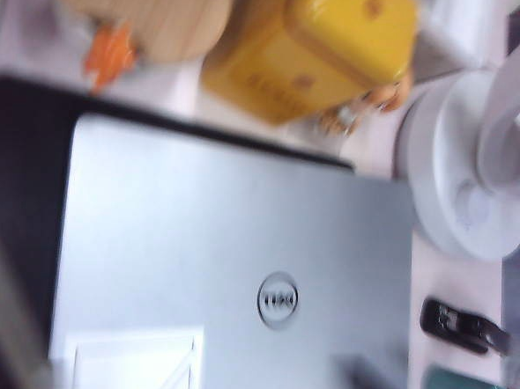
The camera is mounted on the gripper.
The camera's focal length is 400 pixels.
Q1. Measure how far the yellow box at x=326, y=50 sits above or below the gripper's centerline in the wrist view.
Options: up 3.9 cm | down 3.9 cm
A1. up 3.9 cm

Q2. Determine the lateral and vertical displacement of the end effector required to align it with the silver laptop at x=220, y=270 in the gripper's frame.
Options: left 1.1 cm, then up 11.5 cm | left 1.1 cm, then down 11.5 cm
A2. left 1.1 cm, then down 11.5 cm

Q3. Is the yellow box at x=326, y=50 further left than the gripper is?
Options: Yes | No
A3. No

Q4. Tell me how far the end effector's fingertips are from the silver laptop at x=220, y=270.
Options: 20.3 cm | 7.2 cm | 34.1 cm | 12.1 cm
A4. 20.3 cm

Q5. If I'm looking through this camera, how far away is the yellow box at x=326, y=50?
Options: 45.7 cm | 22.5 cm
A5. 22.5 cm

